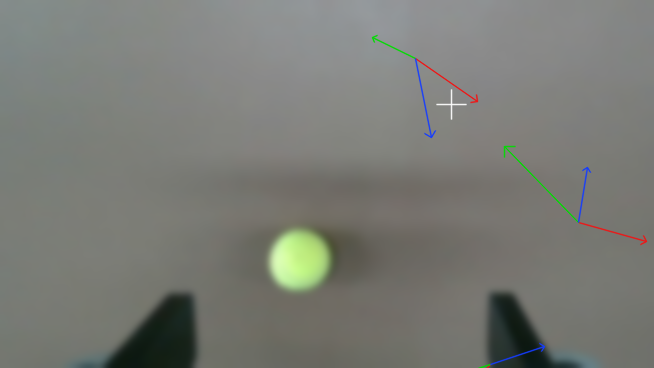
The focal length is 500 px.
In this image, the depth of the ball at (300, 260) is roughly 21 inches.
